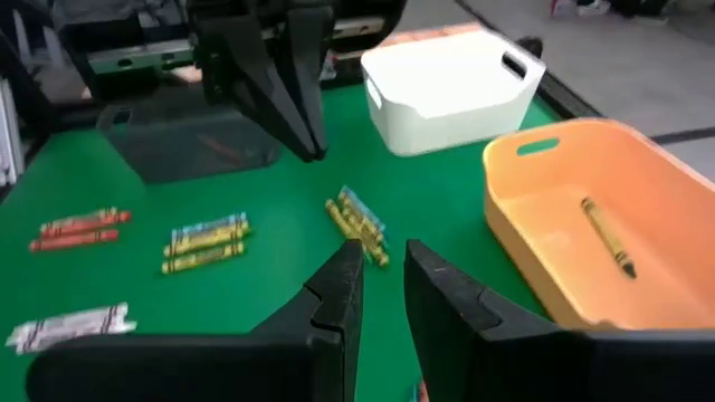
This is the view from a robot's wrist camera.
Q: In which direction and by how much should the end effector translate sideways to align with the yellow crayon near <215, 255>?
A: 14.6cm to the left.
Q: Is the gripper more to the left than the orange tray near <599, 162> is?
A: Yes.
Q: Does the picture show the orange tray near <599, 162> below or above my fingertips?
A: Above.
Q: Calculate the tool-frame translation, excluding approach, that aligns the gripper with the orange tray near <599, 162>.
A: 22.8cm to the right, then 3.3cm down.
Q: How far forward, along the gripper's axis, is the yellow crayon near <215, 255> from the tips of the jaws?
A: Roughly 21.7cm.
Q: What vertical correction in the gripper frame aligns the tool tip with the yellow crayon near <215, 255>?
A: 11.8cm down.
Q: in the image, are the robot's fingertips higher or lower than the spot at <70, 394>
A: Higher.
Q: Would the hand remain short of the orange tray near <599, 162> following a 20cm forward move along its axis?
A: Yes.
